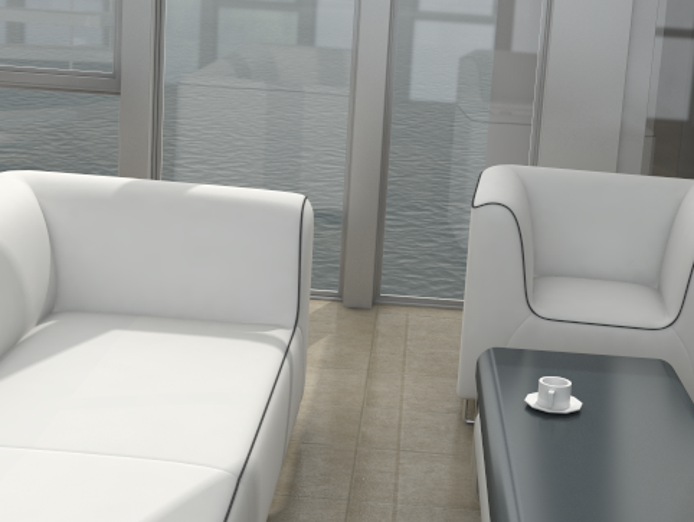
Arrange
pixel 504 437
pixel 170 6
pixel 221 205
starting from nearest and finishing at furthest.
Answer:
pixel 504 437 < pixel 221 205 < pixel 170 6

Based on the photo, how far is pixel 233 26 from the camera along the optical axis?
499 cm

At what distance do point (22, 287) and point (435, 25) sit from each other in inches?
88.8

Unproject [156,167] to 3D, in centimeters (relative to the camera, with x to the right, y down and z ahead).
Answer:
(-77, -37, 514)

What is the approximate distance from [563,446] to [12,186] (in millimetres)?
1696

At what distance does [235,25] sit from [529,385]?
7.87 feet

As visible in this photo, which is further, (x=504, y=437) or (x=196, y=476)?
(x=504, y=437)

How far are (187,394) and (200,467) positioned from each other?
1.30 ft

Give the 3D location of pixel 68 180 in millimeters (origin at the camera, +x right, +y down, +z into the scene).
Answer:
(-792, -228, 3646)

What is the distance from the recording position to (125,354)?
10.5ft

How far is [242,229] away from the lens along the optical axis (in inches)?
140

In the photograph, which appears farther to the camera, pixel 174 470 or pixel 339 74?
pixel 339 74

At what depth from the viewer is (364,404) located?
4057 mm

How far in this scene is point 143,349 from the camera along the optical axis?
324 cm

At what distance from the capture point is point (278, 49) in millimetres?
4998

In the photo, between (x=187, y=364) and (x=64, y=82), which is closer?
(x=187, y=364)

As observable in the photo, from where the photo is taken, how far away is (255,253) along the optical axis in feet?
11.7

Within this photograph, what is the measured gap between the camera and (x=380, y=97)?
490cm

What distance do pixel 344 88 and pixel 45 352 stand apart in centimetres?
218

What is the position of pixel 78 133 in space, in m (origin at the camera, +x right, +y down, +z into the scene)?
(-1.08, -0.51, 5.13)

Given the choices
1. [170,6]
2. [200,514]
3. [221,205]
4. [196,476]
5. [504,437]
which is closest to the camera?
[200,514]

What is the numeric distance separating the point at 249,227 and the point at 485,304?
0.76 meters

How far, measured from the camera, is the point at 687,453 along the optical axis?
2.76 m
